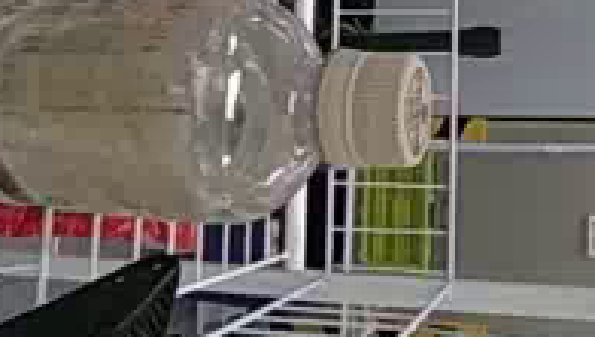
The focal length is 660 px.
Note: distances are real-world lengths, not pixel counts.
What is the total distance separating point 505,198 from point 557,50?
1.608ft

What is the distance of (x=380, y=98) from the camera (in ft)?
0.512

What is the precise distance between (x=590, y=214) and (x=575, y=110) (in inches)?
12.41

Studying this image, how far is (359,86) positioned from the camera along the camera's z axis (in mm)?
158

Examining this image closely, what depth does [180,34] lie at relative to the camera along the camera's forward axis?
0.165m

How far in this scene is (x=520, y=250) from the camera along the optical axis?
1931mm

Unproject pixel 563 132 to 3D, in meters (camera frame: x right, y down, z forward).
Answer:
(0.804, -0.104, 1.904)

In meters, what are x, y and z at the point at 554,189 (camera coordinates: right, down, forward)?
(0.760, 0.070, 1.884)

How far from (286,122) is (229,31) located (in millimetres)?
26

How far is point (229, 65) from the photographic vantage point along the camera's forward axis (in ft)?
0.529

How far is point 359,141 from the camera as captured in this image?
0.528 feet

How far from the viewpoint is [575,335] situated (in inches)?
73.15

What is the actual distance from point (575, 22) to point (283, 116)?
1.977 meters

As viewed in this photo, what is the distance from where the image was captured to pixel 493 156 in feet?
6.434

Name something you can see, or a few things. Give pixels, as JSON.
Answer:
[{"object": "clear bottle", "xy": [141, 101]}]
